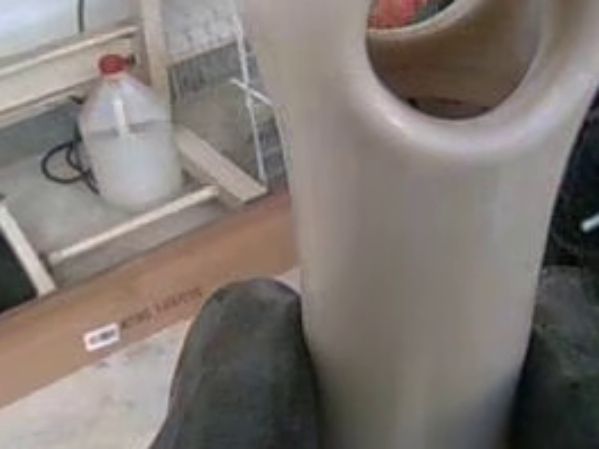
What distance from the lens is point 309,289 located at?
0.271ft

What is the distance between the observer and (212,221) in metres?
1.30

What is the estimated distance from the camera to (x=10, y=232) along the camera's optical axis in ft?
4.44

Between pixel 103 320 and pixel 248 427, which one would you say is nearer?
pixel 248 427

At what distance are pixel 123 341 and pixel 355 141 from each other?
120.4 centimetres

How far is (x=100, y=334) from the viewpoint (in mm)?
1211

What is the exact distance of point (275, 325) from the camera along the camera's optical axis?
8.9 cm

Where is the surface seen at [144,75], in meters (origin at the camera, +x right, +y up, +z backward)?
(-0.251, 0.239, -1.533)

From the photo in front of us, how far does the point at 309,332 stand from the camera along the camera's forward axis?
0.08 metres

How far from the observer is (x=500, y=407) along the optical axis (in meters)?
0.08

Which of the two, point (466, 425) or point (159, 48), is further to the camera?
point (159, 48)

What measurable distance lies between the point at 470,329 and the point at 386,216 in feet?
0.04

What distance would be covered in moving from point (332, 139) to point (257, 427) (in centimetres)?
2.3

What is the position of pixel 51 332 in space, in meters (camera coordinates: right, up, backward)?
(-0.315, -0.138, -1.183)

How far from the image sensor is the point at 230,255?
1.28 meters

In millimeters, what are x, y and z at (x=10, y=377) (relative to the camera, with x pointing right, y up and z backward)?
(-363, -194, -1169)

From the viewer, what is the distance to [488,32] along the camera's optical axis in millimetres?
69

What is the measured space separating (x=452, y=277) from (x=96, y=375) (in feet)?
3.91
